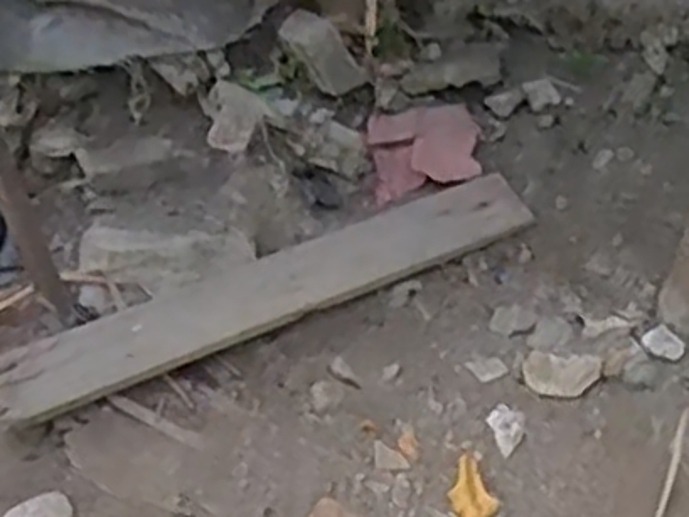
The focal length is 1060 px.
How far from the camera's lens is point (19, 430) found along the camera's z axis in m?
1.037

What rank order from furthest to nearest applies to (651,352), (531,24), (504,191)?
(531,24)
(504,191)
(651,352)

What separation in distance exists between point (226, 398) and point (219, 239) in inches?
7.56

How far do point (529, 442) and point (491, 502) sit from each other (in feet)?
0.264

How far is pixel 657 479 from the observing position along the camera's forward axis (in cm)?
96.8

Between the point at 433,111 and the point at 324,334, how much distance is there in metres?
0.333

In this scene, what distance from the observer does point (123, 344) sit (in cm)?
108.1

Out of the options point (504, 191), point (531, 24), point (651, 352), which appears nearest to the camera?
point (651, 352)

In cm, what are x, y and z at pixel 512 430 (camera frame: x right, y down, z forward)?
(16.3, 16.6, 101.5)

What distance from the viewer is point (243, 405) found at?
3.509ft

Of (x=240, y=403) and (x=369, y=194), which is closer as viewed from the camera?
(x=240, y=403)

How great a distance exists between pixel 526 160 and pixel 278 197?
0.963ft

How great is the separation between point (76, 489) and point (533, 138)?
2.158ft

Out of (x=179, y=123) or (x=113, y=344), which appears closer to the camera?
(x=113, y=344)

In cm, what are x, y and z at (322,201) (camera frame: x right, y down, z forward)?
(-2.5, -6.6, 123.6)

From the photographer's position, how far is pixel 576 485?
97.2 centimetres

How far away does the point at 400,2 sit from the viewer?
1.335 meters

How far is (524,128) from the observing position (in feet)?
4.197

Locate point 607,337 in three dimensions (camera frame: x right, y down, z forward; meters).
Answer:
(0.267, 0.080, 1.068)

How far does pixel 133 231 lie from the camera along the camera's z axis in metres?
1.189

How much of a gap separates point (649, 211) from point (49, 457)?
2.256 ft

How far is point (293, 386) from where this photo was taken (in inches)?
42.27
